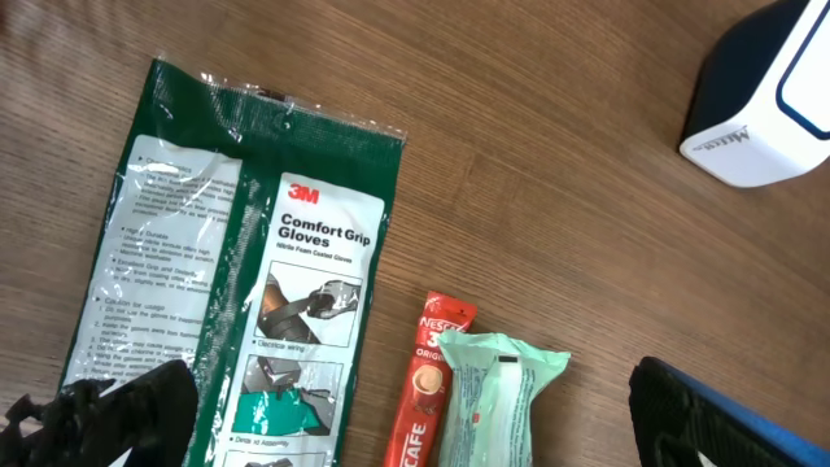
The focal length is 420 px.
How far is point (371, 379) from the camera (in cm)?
24.4
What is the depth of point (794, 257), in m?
0.38
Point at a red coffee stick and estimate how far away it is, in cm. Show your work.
Pixel: (448, 313)
Edge pixels: (406, 378), (446, 391)
Span in pixels = √((446 - 406)² + (391 - 378)²) = 42 px
Actual span ≈ 2.5 cm
Depth = focal length × actual span / span in pixels = 420 × 2.5 / 42 = 25.0 cm
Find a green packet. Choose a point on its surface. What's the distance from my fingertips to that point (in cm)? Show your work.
Where the fingertips would meet: at (412, 384), depth ≈ 9.5 cm
Green packet: at (249, 209), depth ≈ 21.2 cm
Ahead = object depth - fingertip depth = 21.2 - 9.5 = 11.7 cm
Right of the fingertips ≈ -8.3 cm
Down from the fingertips ≈ -4.7 cm
Distance = √(ahead² + right² + down²) = √(11.7² + (-8.3)² + (-4.7)²) = 15.1 cm
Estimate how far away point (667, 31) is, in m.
0.34
